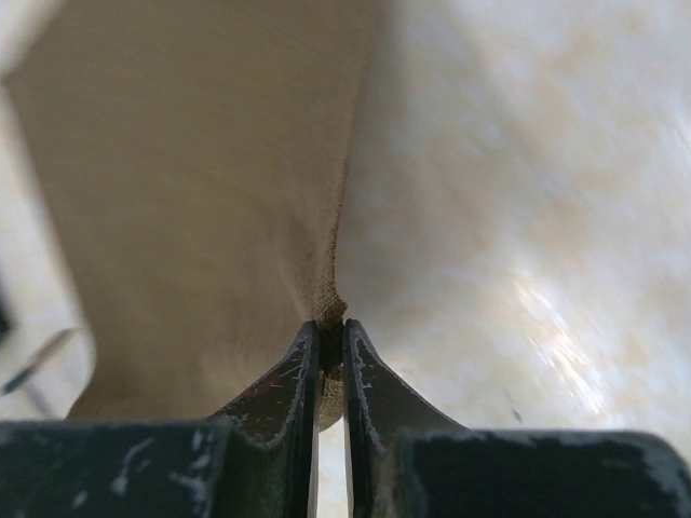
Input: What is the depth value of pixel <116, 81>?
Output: about 431 mm
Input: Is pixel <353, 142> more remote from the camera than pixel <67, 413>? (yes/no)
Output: no
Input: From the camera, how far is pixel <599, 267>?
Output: about 268 mm
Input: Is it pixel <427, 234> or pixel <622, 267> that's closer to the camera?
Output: pixel <622, 267>
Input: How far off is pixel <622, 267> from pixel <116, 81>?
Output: about 441 mm
